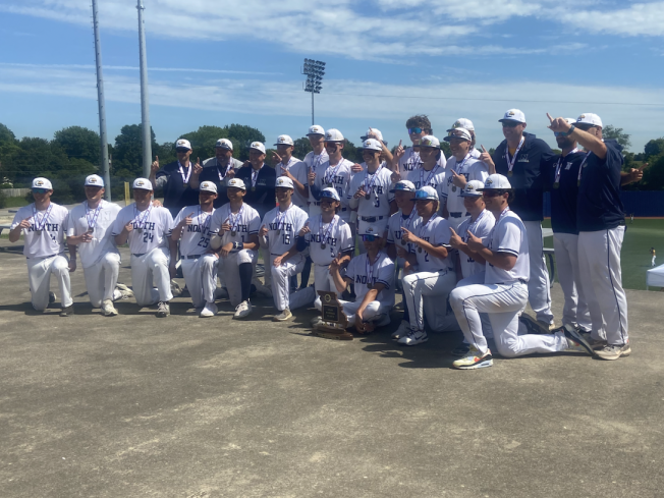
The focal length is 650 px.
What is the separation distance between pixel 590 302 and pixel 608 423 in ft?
6.37

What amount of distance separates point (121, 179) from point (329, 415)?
25.8 m

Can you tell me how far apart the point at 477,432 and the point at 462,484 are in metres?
0.71

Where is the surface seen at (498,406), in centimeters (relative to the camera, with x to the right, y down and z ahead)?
(116, 110, 448)

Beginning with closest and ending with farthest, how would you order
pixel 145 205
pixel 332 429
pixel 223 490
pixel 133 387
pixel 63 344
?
1. pixel 223 490
2. pixel 332 429
3. pixel 133 387
4. pixel 63 344
5. pixel 145 205

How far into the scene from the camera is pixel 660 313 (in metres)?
7.37

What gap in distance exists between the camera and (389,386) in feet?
16.4

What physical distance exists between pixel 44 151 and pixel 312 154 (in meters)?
42.0

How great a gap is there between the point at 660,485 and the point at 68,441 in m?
3.39

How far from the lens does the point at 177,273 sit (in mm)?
9135

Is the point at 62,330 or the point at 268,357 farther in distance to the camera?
the point at 62,330

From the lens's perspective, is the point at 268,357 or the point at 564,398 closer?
the point at 564,398

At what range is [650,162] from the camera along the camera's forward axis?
73740 mm

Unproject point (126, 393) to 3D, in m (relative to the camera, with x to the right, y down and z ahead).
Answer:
(-1.52, 1.07, 4.89)

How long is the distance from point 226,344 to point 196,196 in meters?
3.24

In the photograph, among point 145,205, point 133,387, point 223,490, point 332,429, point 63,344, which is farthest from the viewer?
point 145,205

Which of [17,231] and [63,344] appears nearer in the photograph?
[63,344]

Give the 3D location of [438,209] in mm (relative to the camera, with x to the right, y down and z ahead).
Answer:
(1121, -418, 6788)

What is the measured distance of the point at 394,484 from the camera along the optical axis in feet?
11.1

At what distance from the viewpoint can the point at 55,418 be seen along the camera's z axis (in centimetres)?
443

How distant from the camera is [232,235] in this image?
7868 millimetres

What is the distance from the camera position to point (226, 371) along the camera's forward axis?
5408mm

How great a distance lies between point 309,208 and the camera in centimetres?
858
